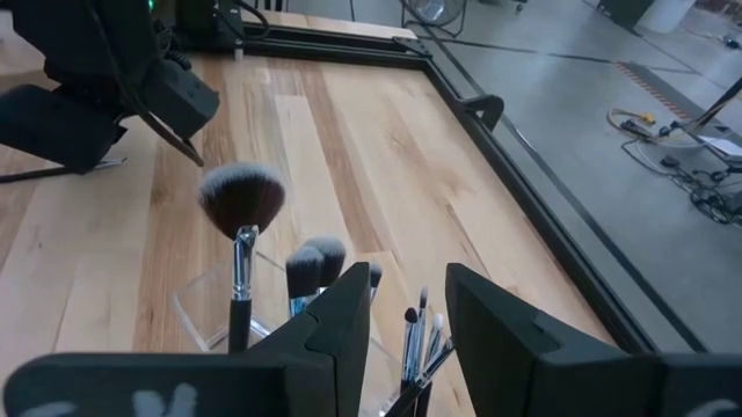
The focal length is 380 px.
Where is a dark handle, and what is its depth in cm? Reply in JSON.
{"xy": [240, 307], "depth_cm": 22.5}
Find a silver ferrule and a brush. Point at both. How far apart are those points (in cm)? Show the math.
Silver ferrule: pixel (244, 268), depth ~ 22.4 cm
Brush: pixel (305, 262), depth ~ 19.8 cm
Difference across the image ~ 4.2 cm
Depth difference = 22.4 - 19.8 = 2.6 cm
Straight-line distance = sqrt(difference across the image**2 + depth difference**2) = sqrt(4.2**2 + 2.6**2) = 4.9 cm
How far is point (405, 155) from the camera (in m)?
0.478
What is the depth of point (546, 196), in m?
2.006
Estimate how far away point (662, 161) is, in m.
2.595
